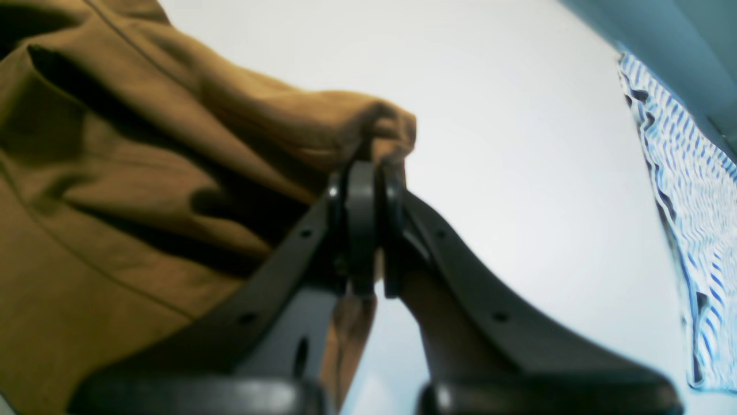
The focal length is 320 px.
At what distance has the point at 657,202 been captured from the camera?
0.419m

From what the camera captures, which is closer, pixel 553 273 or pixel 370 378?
pixel 370 378

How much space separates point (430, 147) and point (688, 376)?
36.1 centimetres

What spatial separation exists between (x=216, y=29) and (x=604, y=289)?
388 mm

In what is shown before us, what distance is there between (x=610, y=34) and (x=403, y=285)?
75.0 cm

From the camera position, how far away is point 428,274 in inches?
2.97

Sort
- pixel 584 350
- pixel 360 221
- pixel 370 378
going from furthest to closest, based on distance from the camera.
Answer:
pixel 370 378
pixel 360 221
pixel 584 350

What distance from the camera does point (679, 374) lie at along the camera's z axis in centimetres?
31.1

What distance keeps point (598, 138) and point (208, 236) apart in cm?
46.7

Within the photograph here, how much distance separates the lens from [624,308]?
0.999 ft

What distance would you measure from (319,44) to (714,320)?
532 mm

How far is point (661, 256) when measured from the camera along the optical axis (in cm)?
37.4

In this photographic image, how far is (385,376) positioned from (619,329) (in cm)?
24.6

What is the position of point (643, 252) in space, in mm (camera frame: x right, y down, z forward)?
(313, 50, 358)

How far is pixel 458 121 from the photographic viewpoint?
281mm

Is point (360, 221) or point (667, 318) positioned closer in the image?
point (360, 221)

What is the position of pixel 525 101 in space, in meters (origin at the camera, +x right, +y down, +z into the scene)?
(0.173, -0.118, 0.350)

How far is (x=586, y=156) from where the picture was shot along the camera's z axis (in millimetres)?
373

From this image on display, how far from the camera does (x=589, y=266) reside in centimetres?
30.2

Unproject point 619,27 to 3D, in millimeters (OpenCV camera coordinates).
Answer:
(503, -364, 628)

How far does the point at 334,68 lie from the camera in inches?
9.17

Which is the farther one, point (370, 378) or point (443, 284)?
point (370, 378)

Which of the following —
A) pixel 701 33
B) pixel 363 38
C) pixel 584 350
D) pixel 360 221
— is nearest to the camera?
pixel 584 350
